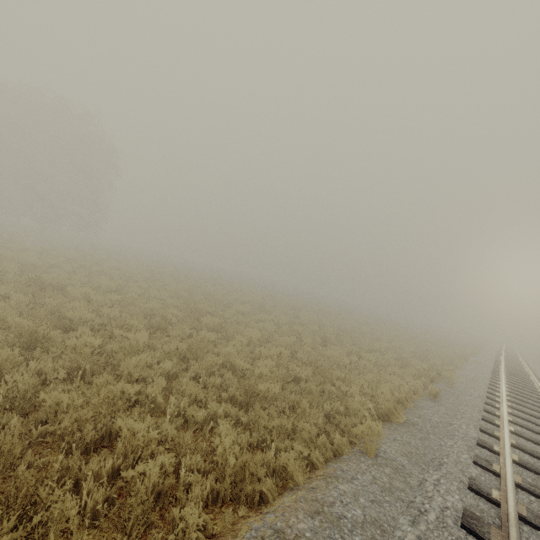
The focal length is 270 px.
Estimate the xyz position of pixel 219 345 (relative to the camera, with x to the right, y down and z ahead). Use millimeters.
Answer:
(-1814, 2729, 9758)

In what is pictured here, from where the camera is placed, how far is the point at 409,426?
625 cm

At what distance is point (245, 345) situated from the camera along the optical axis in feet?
33.1

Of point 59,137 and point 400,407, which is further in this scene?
point 59,137

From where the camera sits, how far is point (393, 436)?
5.59 metres

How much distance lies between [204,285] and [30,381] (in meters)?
18.6

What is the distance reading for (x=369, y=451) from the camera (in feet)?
15.2

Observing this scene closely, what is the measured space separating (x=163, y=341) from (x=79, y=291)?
4906mm

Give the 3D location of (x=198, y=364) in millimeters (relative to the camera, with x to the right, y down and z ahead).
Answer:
(-1734, 2309, 6566)

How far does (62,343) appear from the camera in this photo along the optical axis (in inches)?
237

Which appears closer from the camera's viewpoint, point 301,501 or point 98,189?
point 301,501

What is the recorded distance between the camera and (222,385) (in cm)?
630

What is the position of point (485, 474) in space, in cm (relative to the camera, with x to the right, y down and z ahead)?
(379, 359, 474)

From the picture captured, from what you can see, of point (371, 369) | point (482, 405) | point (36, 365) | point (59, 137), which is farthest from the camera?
point (59, 137)

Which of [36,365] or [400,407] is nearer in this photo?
[36,365]

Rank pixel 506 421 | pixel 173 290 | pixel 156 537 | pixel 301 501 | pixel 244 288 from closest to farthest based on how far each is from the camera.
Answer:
pixel 156 537 → pixel 301 501 → pixel 506 421 → pixel 173 290 → pixel 244 288

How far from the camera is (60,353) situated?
592 centimetres

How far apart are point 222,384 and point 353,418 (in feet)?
10.1

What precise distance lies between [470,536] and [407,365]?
1061cm

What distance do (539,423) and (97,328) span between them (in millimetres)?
13652

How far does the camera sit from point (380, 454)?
482 centimetres

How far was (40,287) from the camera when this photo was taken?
10.3 metres
